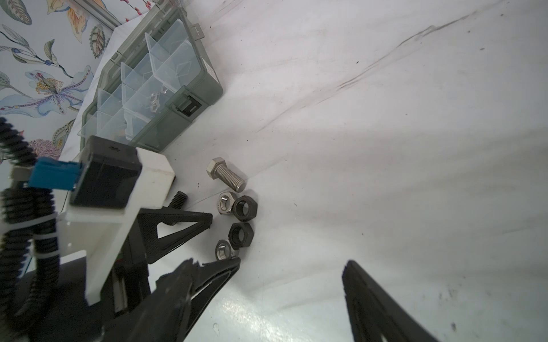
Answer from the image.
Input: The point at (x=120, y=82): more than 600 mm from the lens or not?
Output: No.
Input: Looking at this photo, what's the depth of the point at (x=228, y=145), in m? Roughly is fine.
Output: About 0.26 m from the camera.
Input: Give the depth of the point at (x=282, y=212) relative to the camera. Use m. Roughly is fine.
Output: The camera is 0.20 m from the point at (x=282, y=212).
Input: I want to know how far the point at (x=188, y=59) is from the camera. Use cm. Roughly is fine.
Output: Its depth is about 29 cm.
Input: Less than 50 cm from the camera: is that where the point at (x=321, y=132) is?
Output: Yes.
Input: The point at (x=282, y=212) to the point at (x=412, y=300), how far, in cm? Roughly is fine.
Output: 12 cm
